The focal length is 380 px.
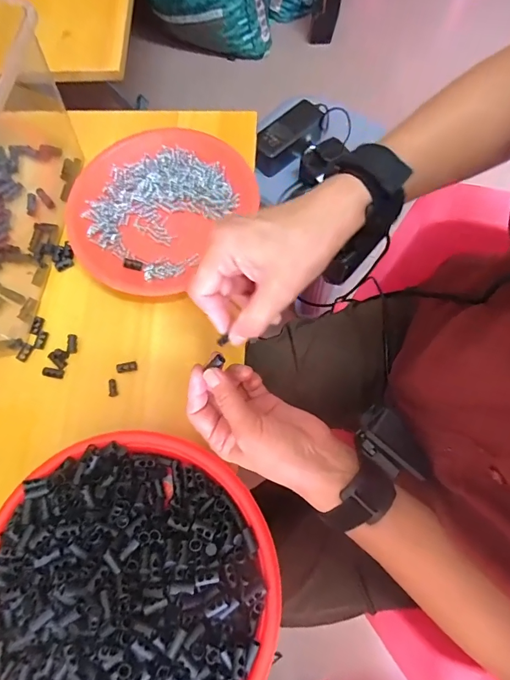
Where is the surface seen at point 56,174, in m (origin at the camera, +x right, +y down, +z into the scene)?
(-0.227, -0.189, 0.436)

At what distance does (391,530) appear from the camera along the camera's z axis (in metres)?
0.283

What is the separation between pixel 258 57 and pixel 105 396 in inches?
48.89

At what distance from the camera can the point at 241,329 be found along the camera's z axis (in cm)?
27.7

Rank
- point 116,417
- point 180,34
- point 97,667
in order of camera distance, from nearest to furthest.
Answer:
point 97,667, point 116,417, point 180,34

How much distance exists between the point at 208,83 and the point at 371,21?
0.604 m

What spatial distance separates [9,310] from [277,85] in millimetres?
1285

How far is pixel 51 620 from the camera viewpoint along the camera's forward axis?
261 mm

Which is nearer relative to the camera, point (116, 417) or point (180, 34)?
point (116, 417)

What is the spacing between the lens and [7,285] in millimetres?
396

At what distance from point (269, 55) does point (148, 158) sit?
1050mm

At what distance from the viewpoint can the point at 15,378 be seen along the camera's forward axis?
36.6 centimetres

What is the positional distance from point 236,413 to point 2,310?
27.9 cm

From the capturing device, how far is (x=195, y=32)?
1.111 metres

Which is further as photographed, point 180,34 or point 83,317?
point 180,34

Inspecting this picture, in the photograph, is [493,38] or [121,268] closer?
[121,268]

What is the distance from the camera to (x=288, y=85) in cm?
130.1

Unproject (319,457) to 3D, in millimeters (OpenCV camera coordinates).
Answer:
(49, 89, 284)

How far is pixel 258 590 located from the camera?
0.284 meters

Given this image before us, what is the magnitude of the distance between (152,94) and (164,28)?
222 mm

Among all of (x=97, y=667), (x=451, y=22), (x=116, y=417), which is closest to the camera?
(x=97, y=667)

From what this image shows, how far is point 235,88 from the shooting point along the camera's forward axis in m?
1.292

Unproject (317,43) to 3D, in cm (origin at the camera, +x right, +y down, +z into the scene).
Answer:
(19.1, -90.9, 118.1)
